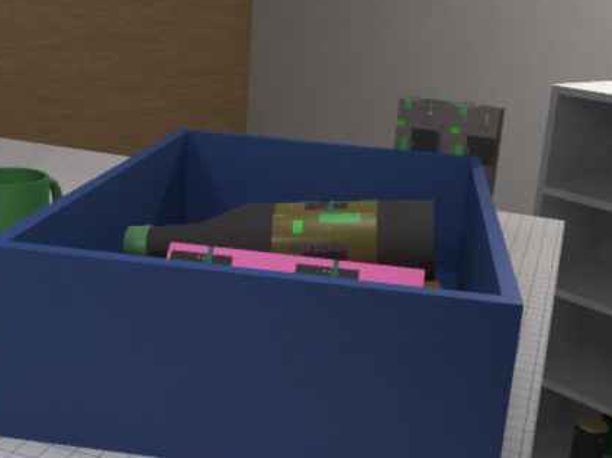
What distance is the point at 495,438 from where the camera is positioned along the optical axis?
1.526 feet

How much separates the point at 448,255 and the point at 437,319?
0.40m

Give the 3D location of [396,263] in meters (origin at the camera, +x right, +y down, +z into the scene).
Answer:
(0.064, 0.024, 0.595)

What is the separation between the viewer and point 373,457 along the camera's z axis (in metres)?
0.48

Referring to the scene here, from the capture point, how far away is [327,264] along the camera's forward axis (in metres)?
0.57

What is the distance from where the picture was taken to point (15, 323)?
487 millimetres

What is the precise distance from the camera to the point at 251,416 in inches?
18.99

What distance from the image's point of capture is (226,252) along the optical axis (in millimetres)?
583

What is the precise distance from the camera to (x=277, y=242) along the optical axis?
60.4 cm

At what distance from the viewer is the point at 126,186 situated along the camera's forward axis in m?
0.68

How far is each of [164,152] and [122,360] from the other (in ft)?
1.06

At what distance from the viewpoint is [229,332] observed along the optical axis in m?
0.47

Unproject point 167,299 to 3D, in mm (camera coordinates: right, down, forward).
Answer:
(-76, 39, 469)

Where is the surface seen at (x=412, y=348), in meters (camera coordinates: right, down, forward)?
(0.058, 0.065, 0.457)
